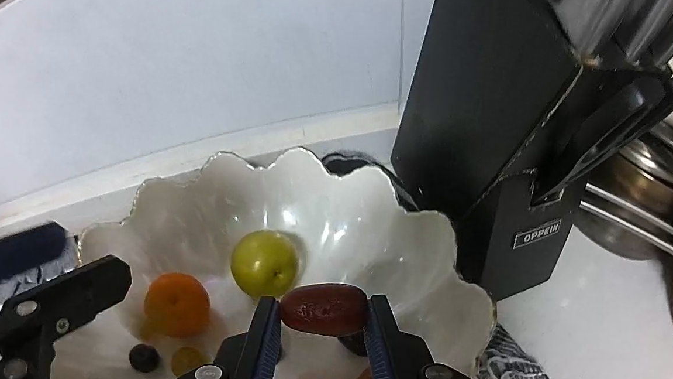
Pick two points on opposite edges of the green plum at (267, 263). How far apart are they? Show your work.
Actual size ≈ 4.7 cm
Edges: (230, 266), (298, 261)
Size in the image = sqrt((298 - 230)^2 + (266 - 261)^2) = 68 px
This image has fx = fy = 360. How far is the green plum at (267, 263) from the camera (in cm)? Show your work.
Distance = focal length * actual size / size in the image = 360 * 4.7 / 68 = 24.9 cm
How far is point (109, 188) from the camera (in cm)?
30.9
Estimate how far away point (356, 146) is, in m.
0.339
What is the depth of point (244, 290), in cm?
24.7
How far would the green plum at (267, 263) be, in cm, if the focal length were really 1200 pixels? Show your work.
Distance = focal length * actual size / size in the image = 1200 * 4.7 / 68 = 82.9 cm
